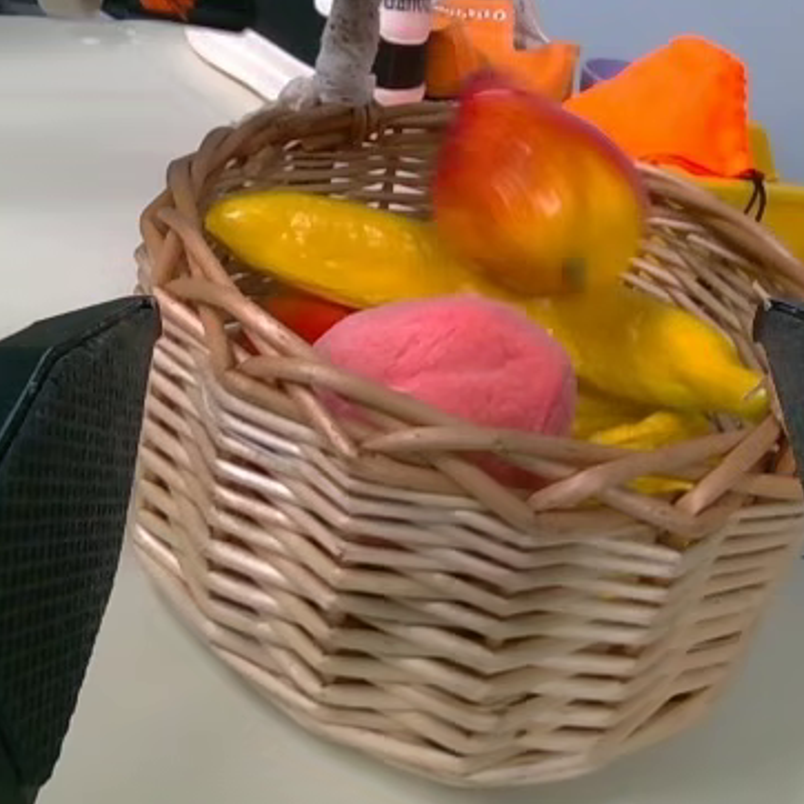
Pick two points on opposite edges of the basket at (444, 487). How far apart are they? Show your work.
Actual size ≈ 19.0 cm
Edges: (150, 207), (692, 724)
Apparent size = √((692 − 150)² + (724 − 207)²) = 749 px
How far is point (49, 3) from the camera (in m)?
0.172
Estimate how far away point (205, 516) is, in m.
0.212
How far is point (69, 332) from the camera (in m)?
0.081
